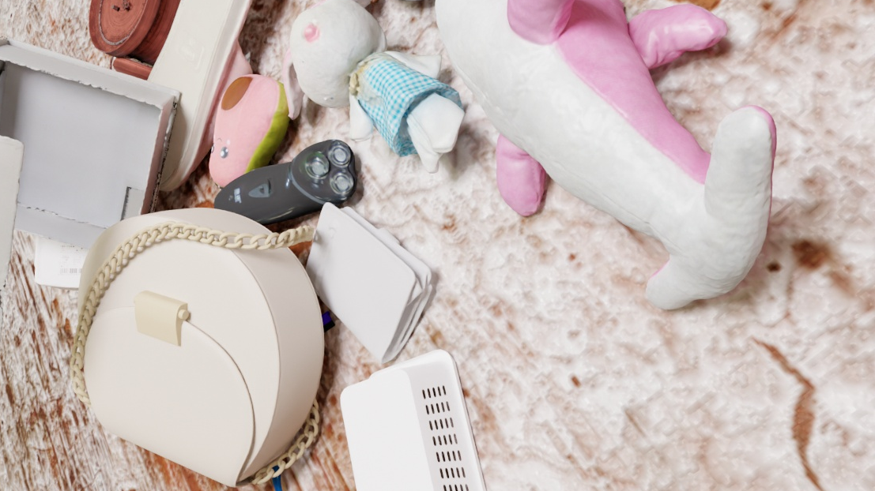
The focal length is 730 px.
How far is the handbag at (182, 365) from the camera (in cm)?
59.2
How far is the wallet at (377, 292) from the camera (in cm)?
56.2
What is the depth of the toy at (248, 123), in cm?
65.6
